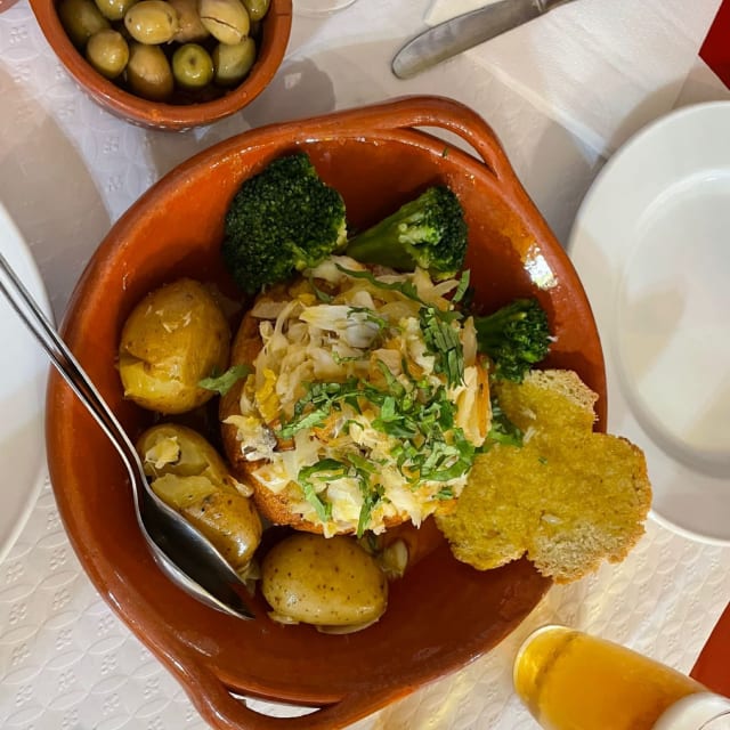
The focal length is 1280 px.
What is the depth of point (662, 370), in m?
0.736
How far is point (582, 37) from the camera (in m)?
0.701
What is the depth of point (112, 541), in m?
0.570
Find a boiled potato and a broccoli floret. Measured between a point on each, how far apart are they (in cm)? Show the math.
Boiled potato: pixel (201, 489), depth: about 58.5 cm
Broccoli floret: pixel (282, 224), depth: about 60.0 cm
Offset in the image plane: about 12.8 cm
Depth offset = 60.0 - 58.5 = 1.5 cm
Distance = sqrt(offset in the image plane^2 + depth offset^2) = sqrt(12.8^2 + 1.5^2) = 12.9 cm
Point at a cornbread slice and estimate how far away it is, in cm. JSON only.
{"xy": [551, 486], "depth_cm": 65.2}
